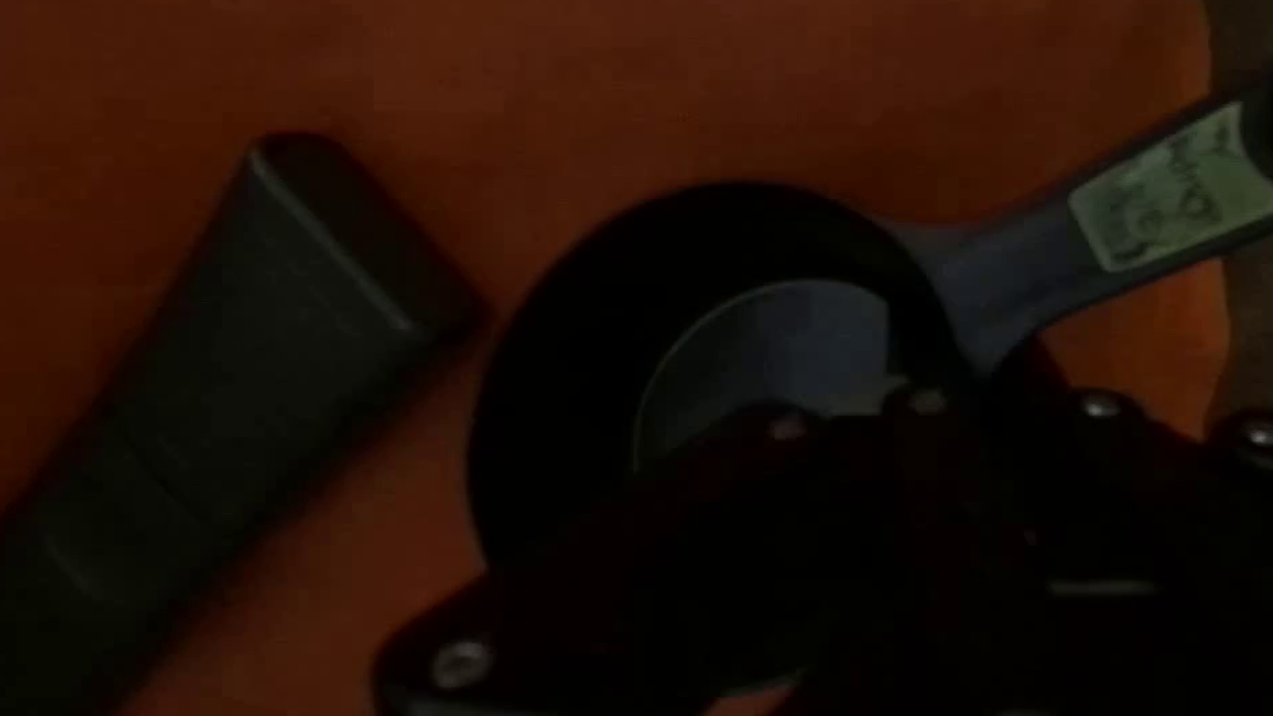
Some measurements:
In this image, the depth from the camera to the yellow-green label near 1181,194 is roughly 0.14 m.
